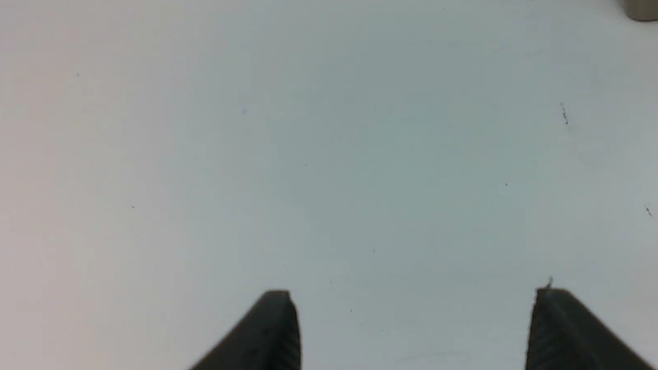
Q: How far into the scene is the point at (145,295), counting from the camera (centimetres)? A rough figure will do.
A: 33 centimeters
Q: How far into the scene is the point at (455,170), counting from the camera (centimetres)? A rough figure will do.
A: 35 centimeters
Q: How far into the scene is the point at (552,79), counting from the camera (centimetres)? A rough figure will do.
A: 38 centimeters
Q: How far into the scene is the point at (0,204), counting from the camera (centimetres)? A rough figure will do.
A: 39 centimeters
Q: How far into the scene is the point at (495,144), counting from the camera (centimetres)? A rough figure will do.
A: 35 centimeters
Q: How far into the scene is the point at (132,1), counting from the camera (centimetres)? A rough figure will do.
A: 53 centimeters
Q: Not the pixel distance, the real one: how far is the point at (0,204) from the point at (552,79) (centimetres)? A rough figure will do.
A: 29 centimeters
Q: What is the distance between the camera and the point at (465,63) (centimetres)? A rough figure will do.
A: 41 centimeters
